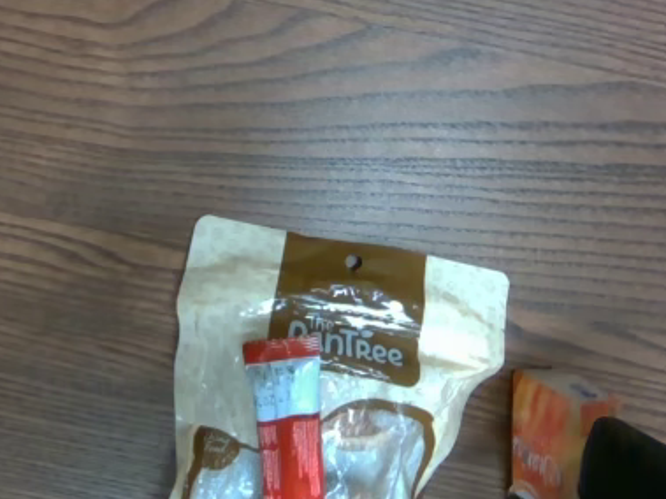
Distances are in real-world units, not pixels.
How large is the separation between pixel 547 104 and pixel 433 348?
0.132 metres

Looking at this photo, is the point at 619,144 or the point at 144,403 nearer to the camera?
the point at 144,403

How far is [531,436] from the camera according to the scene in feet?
0.890

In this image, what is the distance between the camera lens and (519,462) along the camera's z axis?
28.3 centimetres

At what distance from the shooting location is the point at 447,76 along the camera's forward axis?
0.928ft

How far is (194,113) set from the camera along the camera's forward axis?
26.8cm

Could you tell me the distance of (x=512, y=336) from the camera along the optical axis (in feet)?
0.968

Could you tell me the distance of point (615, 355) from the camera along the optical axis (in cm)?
30.2

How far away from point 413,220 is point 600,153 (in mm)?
98

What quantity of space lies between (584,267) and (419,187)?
9.3cm

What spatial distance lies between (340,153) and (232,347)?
0.105 metres

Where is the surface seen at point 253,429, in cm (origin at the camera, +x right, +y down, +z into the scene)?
(-3.6, 8.1, 25.4)

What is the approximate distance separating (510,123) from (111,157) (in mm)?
194

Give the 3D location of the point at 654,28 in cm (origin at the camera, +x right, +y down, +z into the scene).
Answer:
(15.6, -10.8, 29.4)

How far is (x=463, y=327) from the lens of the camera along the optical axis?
27.6cm

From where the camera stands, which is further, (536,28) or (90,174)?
(536,28)

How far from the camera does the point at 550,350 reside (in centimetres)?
29.8

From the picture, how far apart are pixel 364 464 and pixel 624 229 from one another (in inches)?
6.81

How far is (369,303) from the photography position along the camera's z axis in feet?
0.878

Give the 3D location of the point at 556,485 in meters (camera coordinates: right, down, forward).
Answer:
(0.094, 0.101, 0.253)

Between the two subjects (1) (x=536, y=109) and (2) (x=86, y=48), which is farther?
(1) (x=536, y=109)
